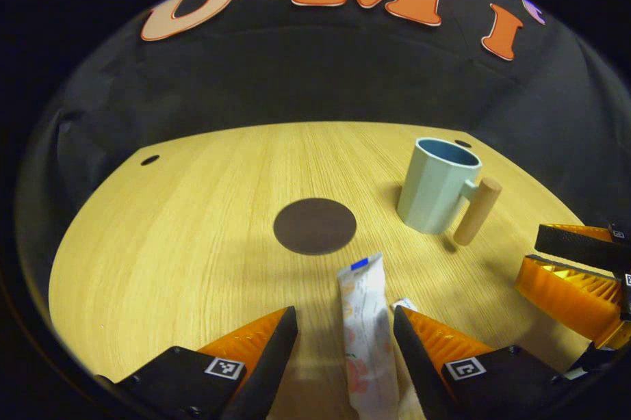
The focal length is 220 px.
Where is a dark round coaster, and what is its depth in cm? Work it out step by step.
Pixel: (308, 234)
Edge pixels: (273, 226), (355, 226)
Size in the image = 355 - 273 = 82 px
Real size ≈ 8.7 cm
Depth = focal length · real size / size in the image = 220 · 8.7 / 82 = 23.3 cm
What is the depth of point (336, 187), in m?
0.287
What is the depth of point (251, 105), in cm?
37.9
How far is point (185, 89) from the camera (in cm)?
28.4
